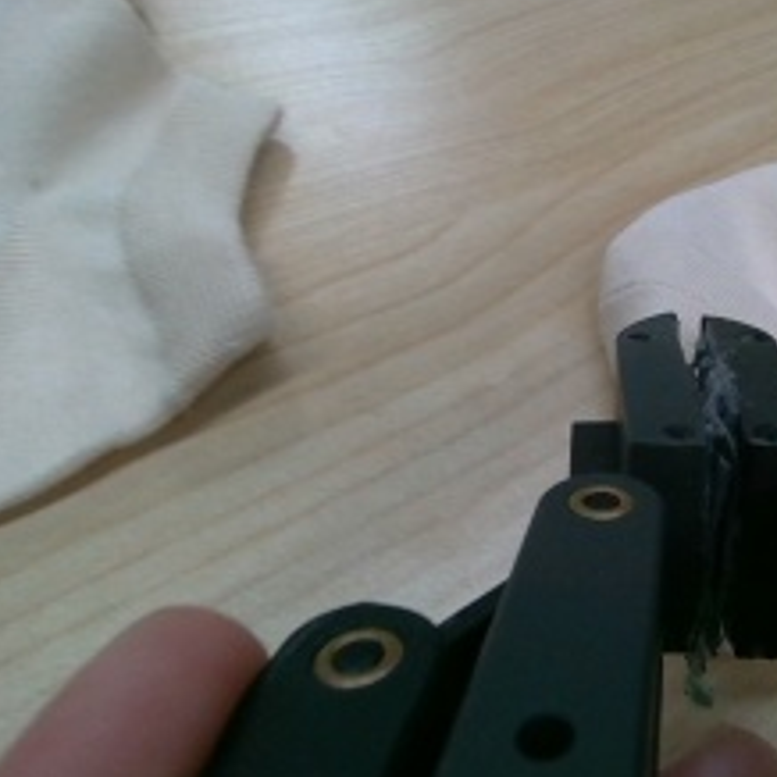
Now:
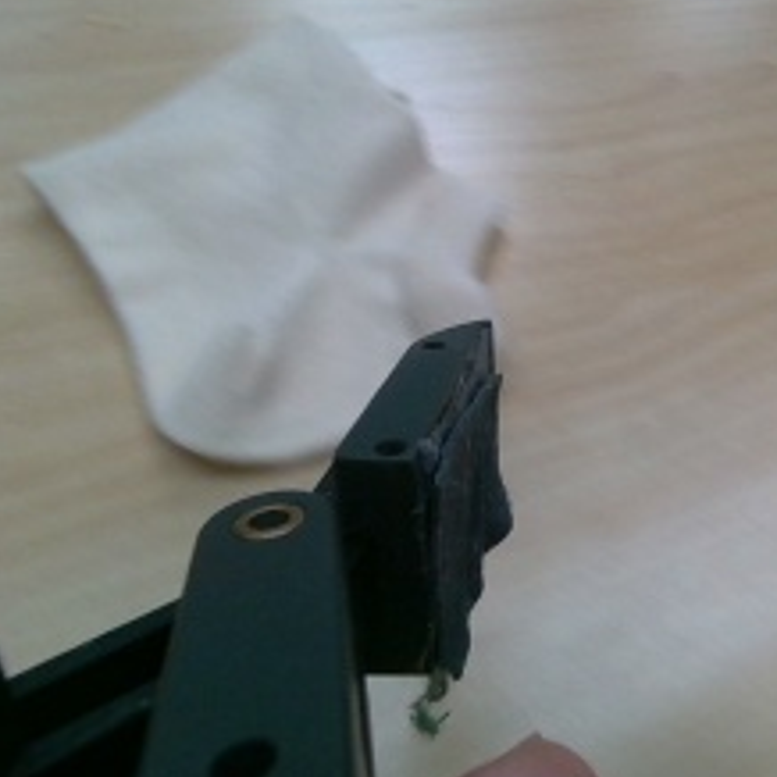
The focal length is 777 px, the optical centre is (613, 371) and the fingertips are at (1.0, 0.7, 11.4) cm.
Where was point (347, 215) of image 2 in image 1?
[39, 153]
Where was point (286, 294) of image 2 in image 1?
out of view
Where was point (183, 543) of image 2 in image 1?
out of view
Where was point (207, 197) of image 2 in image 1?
out of view
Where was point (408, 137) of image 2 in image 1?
[122, 31]
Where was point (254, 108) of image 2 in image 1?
out of view
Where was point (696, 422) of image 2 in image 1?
[557, 366]
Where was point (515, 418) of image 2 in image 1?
[304, 403]
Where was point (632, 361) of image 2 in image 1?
[468, 297]
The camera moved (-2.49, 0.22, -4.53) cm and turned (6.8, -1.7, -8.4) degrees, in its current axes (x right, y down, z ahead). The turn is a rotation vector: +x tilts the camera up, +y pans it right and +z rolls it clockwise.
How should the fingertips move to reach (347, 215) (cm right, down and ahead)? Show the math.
In image 1: (39, 153)
Lens distortion: small
Without the rotation = (39, 153) rotated by (-6.8, 1.7, 8.4) degrees = (120, 178)
Shift in x = 120 - 347 = -227 px
Pixels from centre = 120 - 613 = -493 px
Depth = (focal length · move right - pixels from centre · move ahead) / shift = (777 · (-2.49) - (-493) · (-4.53)) / (-227) = (-1934.73 - 2233.29) / (-227) = -4168.02 / (-227) = 18.4 cm
Right of the camera = (x - centre x) · depth / focal length = (347 - 613) · 18.4 / 777 = -6.3 cm
Down from the camera = (y - centre y) · depth / focal length = (215 - 371) · 18.4 / 777 = -3.7 cm
Offset = (right, down, depth) - fingertips = (-6.3, -3.7, 18.4) - (1.0, 0.7, 11.4) = (-7.3, -4.4, 7.0) cm
Between the fingers? no
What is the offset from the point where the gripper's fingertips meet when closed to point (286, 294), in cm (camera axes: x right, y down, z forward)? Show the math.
In image 1: out of view, so can't triangulate
Depth by eye ≈ 16.9 cm
Right of the camera = (x - centre x) · depth / focal length = (286 - 613) · 16.9 / 777 = -7.1 cm
Down from the camera = (y - centre y) · depth / focal length = (294 - 371) · 16.9 / 777 = -1.7 cm
Offset = (right, down, depth) - fingertips = (-7.1, -1.7, 16.9) - (1.0, 0.7, 11.4) = (-8.1, -2.4, 5.5) cm
Between the fingers? no
